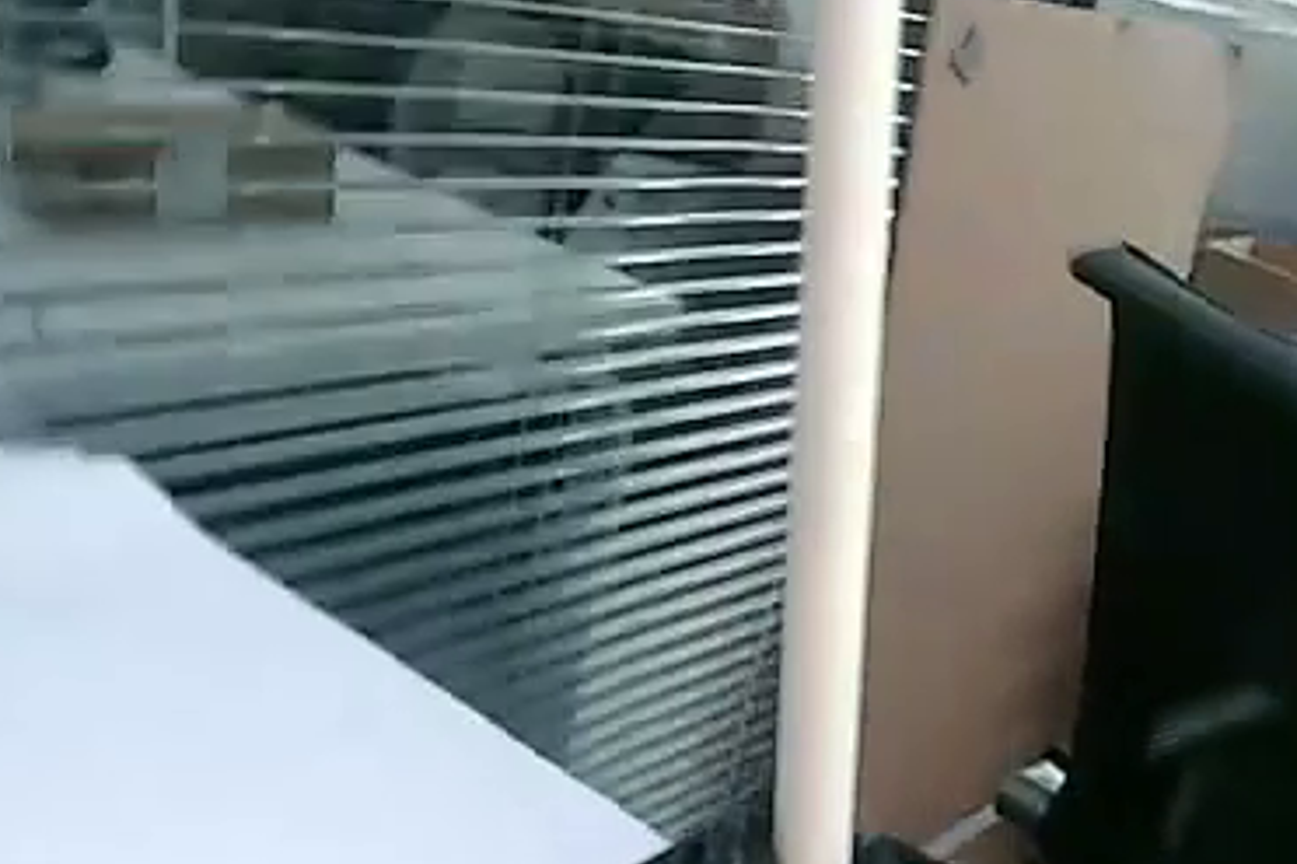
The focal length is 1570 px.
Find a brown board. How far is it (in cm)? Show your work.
Position in the image: (1033, 365)
Endpoints: (959, 817), (1089, 13)
Span in the image = sqrt((1089 - 959)**2 + (817 - 13)**2) = 814 px
True span ~ 65.8 cm
Depth = focal length * true span / span in the image = 1570 * 65.8 / 814 = 126.9 cm
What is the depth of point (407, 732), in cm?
55.1
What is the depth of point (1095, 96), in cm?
121.0
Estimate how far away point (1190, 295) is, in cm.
58.0
